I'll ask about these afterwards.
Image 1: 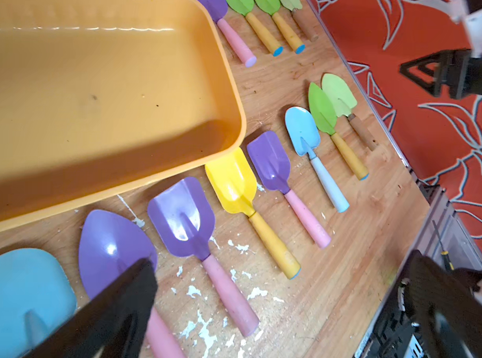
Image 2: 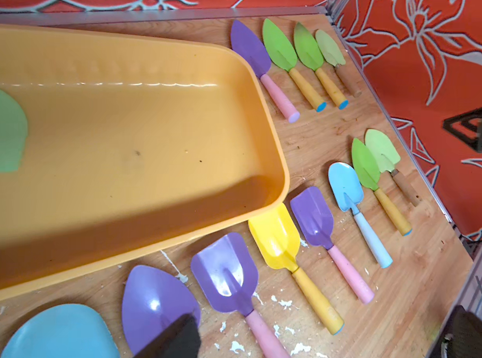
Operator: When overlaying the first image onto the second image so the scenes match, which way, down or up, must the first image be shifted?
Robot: Down
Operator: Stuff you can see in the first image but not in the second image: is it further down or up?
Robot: Down
